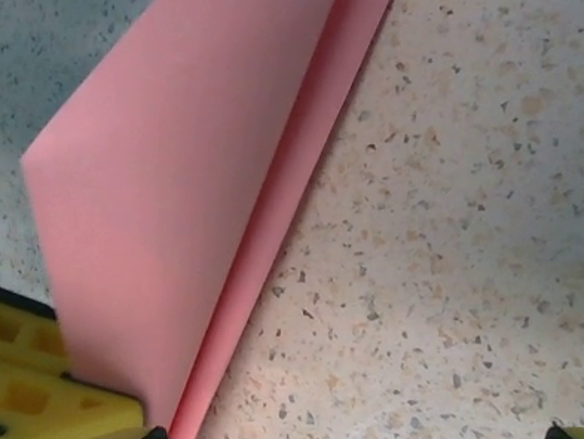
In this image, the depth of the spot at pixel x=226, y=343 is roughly 0.170 metres.
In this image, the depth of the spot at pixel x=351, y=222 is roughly 0.150 metres.
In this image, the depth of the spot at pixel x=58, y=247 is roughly 0.133 metres.
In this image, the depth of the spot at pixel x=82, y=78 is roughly 0.228 metres.
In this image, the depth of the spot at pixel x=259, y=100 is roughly 0.134 metres.
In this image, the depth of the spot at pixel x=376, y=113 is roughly 0.145 metres.
